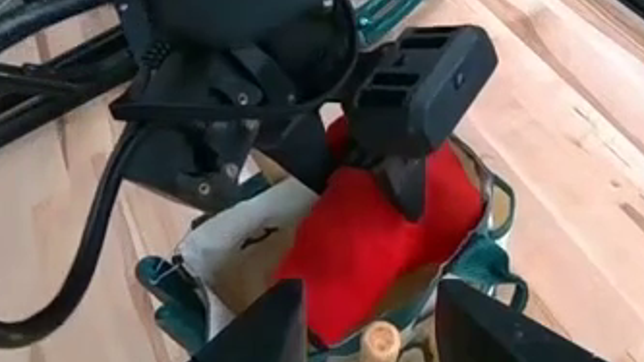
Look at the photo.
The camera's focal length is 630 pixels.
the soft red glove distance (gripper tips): 20 centimeters.
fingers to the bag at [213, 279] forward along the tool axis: 23 centimeters.
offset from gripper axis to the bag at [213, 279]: 7 centimeters left, 12 centimeters down.
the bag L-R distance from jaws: 7 centimeters left.
